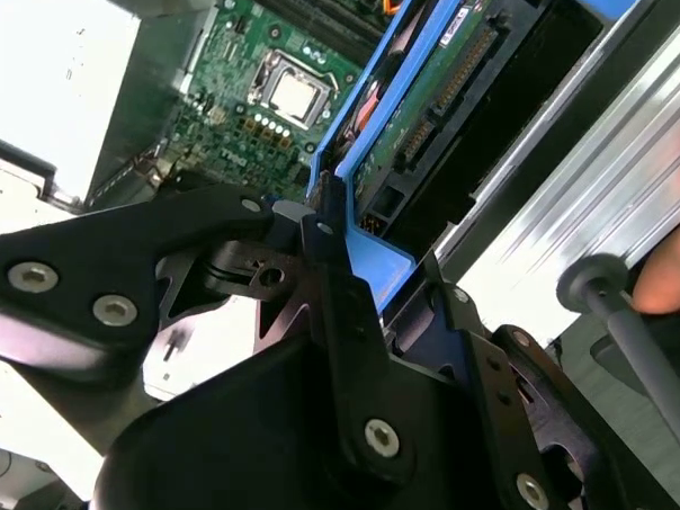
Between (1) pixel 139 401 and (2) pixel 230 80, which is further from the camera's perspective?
(2) pixel 230 80

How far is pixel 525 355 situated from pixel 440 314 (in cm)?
2.3

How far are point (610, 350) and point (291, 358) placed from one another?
0.799m

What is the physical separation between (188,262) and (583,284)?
20.83 inches

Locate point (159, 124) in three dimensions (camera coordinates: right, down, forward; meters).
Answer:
(-0.167, -0.121, 0.409)

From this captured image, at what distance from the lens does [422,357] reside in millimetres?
117

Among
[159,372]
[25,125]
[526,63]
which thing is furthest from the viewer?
[159,372]

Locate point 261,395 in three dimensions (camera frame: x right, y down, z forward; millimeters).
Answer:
(-12, 22, 69)

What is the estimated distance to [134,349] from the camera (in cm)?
6.5

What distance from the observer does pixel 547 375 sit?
109 millimetres

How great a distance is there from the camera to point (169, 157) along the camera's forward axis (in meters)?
0.433

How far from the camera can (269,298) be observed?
0.363ft

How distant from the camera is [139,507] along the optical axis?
0.163 ft

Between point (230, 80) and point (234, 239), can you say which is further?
point (230, 80)

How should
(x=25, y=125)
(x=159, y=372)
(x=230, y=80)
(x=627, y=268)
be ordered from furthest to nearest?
(x=159, y=372), (x=627, y=268), (x=230, y=80), (x=25, y=125)

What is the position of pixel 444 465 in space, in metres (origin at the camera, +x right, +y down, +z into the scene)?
(0.017, 0.035, 0.073)

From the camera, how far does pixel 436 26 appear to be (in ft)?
0.428

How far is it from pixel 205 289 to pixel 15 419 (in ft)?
0.142

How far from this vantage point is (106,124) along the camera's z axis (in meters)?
0.281

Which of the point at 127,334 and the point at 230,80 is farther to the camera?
the point at 230,80

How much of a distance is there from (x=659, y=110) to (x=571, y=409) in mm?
450

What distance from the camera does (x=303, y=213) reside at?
0.125 meters

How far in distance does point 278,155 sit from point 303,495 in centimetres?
40.1
